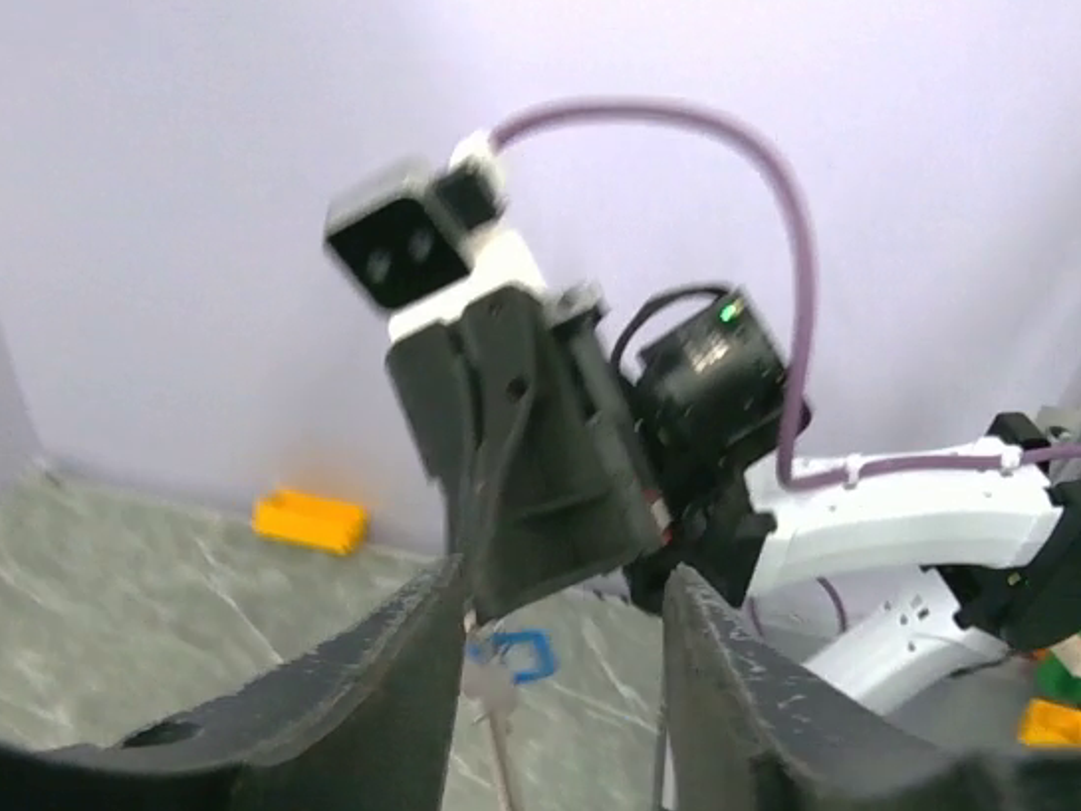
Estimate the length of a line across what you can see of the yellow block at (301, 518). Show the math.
Real span: about 11.1 cm
Edge pixels: (254, 508), (363, 533)
Span in the image = sqrt((363 - 254)^2 + (533 - 508)^2) = 112 px
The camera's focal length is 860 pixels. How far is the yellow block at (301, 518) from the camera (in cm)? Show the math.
Distance = focal length * real span / span in the image = 860 * 11.1 / 112 = 85.2 cm
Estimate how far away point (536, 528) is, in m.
0.249
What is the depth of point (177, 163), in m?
0.703
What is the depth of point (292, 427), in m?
0.869
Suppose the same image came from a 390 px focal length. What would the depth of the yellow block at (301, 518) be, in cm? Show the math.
Distance = focal length * real span / span in the image = 390 * 11.1 / 112 = 38.7 cm
